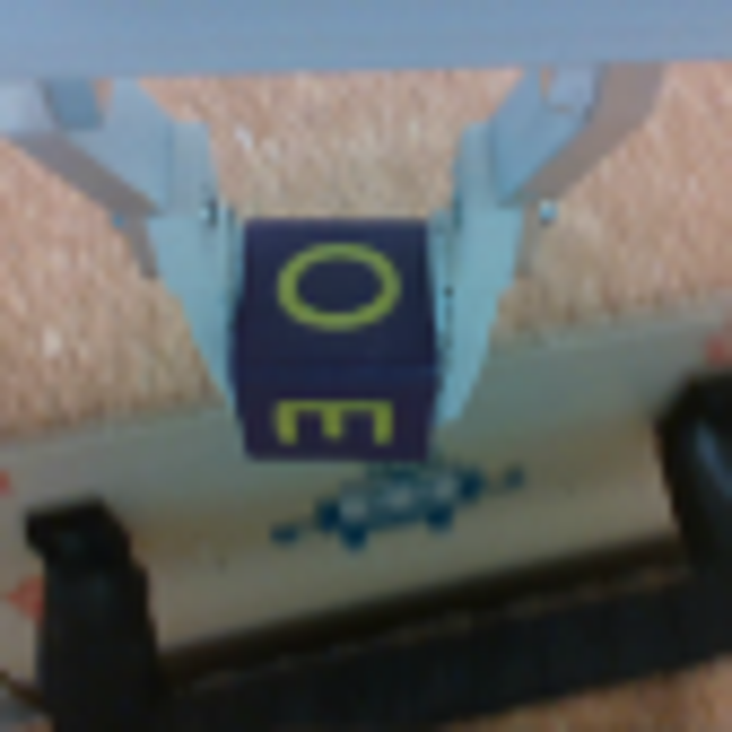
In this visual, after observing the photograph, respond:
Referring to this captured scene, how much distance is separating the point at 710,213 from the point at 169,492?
167 mm

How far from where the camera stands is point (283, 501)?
0.963ft

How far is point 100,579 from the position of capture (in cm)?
25.6

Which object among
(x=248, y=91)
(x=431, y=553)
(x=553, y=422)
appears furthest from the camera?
(x=431, y=553)

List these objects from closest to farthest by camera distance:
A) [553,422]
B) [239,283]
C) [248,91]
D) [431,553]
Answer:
[239,283]
[248,91]
[553,422]
[431,553]

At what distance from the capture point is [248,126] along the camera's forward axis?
233 millimetres

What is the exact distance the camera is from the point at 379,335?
164 millimetres

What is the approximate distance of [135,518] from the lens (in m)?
0.278

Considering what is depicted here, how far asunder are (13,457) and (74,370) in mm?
28

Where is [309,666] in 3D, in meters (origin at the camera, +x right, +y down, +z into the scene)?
(-0.018, 0.082, 0.252)

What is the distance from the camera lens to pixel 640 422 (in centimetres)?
29.9

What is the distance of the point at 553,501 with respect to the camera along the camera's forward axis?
348 mm

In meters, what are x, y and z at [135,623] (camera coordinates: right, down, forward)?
(-0.066, 0.071, 0.255)

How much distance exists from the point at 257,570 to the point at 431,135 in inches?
7.18

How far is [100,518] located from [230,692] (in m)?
0.060

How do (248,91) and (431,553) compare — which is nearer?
(248,91)

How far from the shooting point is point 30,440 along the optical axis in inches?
8.53

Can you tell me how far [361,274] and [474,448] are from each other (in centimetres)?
13.1

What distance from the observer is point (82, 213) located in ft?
0.752

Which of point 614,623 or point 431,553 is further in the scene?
point 431,553

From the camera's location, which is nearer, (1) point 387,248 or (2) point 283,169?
(1) point 387,248

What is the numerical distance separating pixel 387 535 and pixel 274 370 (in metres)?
0.195

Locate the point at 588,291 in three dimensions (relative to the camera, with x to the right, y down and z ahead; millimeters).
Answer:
(53, -19, 228)
